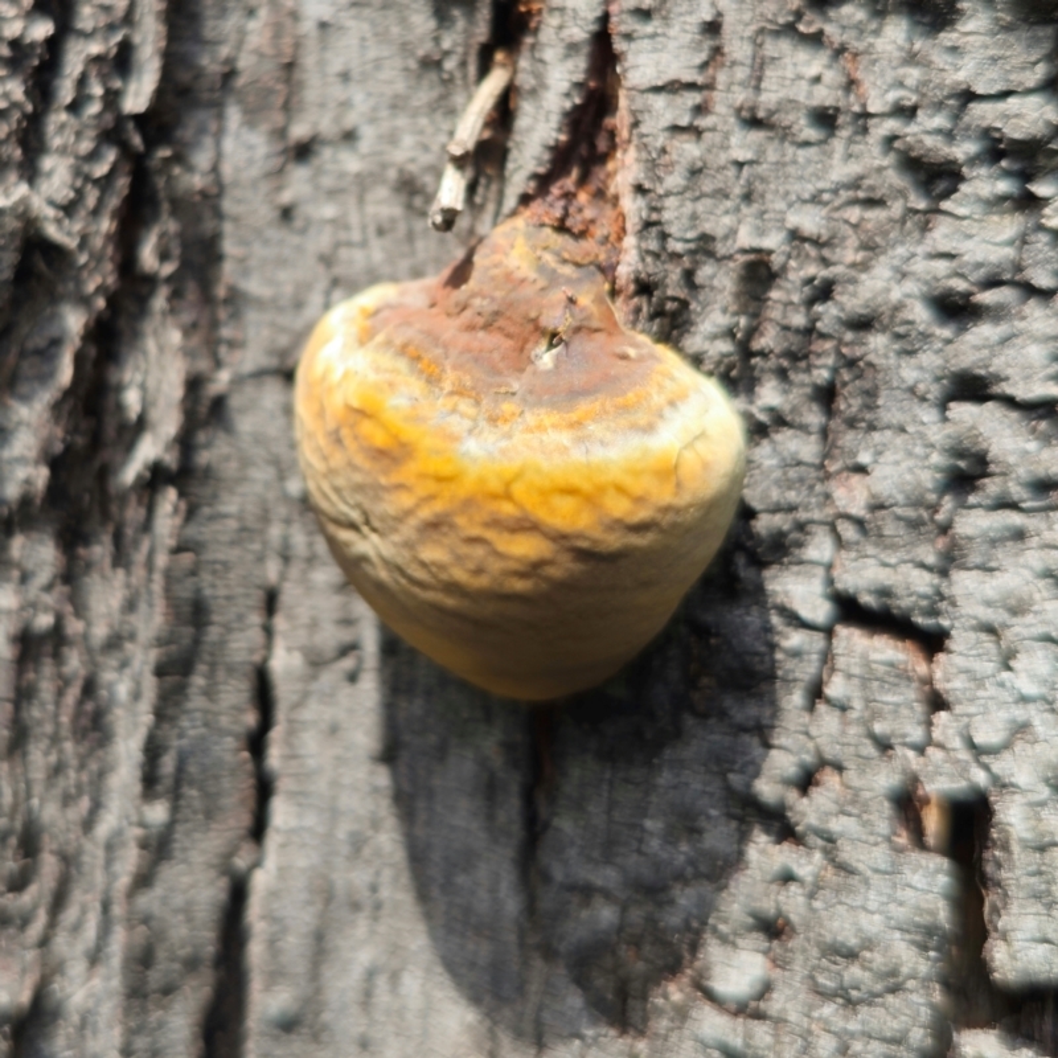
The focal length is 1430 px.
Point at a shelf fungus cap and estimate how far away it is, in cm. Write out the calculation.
Location: (513, 464)
Edge pixels: (374, 290), (648, 639)
Span in the image = sqrt((648 - 374)^2 + (639 - 290)^2) = 444 px
Actual span: about 8.0 cm
Distance = focal length * actual span / span in the image = 1430 * 8.0 / 444 = 25.8 cm
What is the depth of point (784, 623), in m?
0.28
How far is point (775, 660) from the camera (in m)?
0.28
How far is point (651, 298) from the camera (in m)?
0.29
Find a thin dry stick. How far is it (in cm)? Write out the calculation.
Location: (468, 142)
Edge pixels: (435, 230), (504, 52)
Span in the image = sqrt((504 - 435)^2 + (230 - 52)^2) = 191 px
Actual span: about 3.8 cm
Distance = focal length * actual span / span in the image = 1430 * 3.8 / 191 = 28.5 cm
